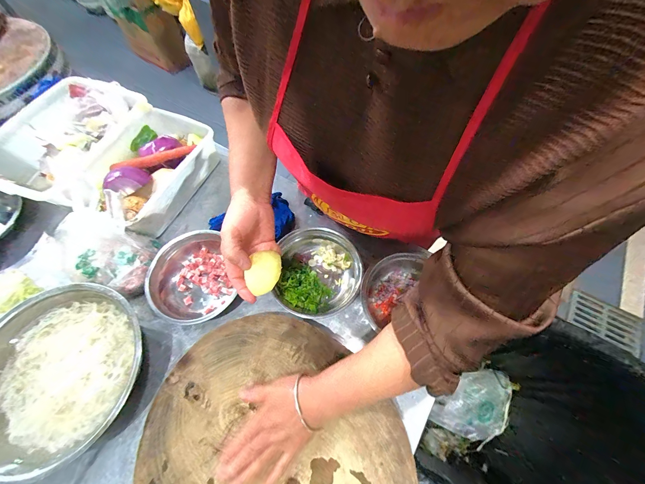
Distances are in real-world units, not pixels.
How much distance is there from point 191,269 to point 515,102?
0.57 m

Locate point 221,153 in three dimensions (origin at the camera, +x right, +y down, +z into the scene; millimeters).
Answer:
(-255, -224, 685)

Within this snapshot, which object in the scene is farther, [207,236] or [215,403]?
[207,236]

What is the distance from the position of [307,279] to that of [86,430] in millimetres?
411

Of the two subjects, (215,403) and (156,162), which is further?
(156,162)

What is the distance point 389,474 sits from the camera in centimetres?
38.0

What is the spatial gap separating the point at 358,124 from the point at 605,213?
186 mm

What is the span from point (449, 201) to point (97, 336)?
0.59 m

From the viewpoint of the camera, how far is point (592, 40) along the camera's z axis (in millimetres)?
152

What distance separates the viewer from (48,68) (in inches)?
31.07

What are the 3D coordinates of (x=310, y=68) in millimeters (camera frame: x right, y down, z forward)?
(-10, -148, 232)

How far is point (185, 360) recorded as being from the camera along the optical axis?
0.44 metres

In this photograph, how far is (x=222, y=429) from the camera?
0.41 m

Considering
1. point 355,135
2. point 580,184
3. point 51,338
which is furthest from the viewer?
point 51,338

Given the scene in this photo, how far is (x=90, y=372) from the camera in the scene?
0.44 meters

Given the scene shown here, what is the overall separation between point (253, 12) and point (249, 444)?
502 mm

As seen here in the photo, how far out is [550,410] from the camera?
80.3cm

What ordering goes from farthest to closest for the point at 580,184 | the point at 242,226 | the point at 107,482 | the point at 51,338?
the point at 51,338 → the point at 107,482 → the point at 242,226 → the point at 580,184

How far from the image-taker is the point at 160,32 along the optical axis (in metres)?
1.82

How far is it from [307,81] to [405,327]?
0.28 m

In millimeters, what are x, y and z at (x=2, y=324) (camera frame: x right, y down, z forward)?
(-530, 137, 449)

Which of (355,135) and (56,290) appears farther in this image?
(56,290)

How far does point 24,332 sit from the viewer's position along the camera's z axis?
465 millimetres
